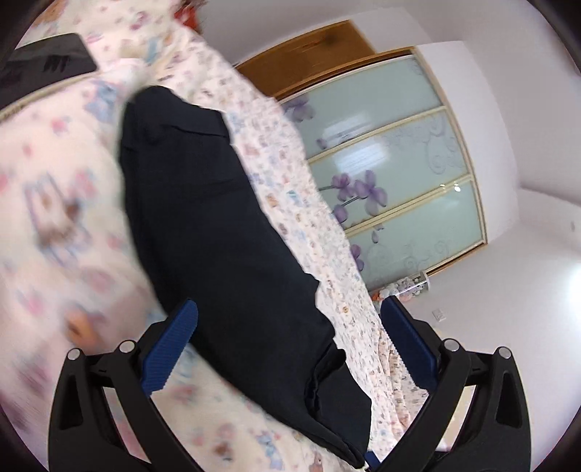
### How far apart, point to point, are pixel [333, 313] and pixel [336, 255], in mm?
589 mm

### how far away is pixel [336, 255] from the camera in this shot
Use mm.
1120 mm

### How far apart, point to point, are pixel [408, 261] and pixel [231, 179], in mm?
2539 mm

